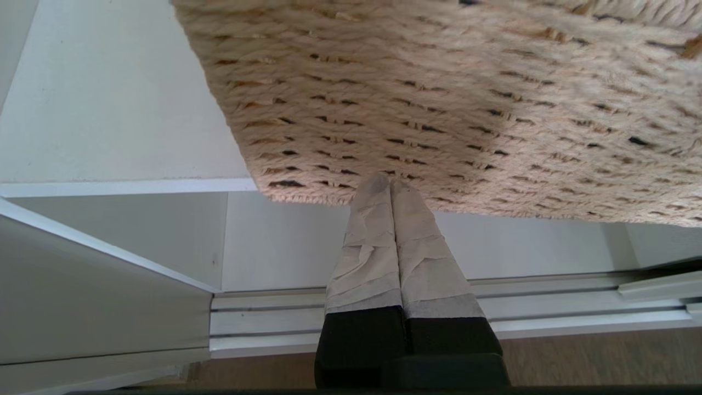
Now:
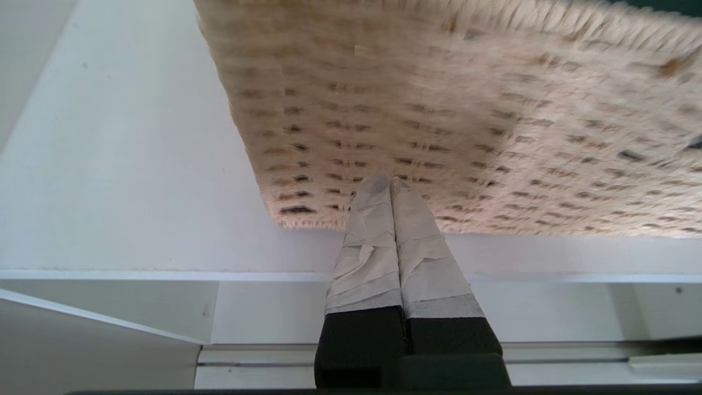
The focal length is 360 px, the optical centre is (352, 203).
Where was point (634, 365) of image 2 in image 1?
[623, 291]
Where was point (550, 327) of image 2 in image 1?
[546, 262]
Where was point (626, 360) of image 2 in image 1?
[616, 288]
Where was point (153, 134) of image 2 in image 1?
[162, 61]
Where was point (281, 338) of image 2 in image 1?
[290, 283]
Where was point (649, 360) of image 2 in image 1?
[636, 286]
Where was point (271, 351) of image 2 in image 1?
[281, 295]
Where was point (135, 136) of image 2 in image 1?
[144, 64]
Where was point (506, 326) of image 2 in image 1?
[504, 262]
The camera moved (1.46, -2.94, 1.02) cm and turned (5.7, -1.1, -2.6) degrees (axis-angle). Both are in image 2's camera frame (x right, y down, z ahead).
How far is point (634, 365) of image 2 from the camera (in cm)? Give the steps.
Same point in image 1: (623, 291)
Lens distortion: small
Without the rotation = (623, 291) rotated by (-5.7, 1.1, 2.6) degrees = (638, 345)
Shift in y = 345 - 365 = -20 px
Pixels from centre = 345 - 203 = 142 px
Depth = (focal length * move down - pixels from centre * move ahead) / shift = (360 * (-2.94) - 142 * 1.02) / (-20) = (-1058.4 - 144.84) / (-20) = -1203.24 / (-20) = 60.2 cm
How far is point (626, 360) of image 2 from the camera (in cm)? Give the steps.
Same point in image 1: (616, 288)
Lens distortion: small
Without the rotation = (616, 288) rotated by (-5.7, 1.1, 2.6) degrees = (630, 341)
Shift in y = 341 - 360 = -19 px
Pixels from centre = 341 - 203 = 138 px
Depth = (focal length * move down - pixels from centre * move ahead) / shift = (360 * (-2.94) - 138 * 1.02) / (-19) = (-1058.4 - 140.76) / (-19) = -1199.16 / (-19) = 63.1 cm
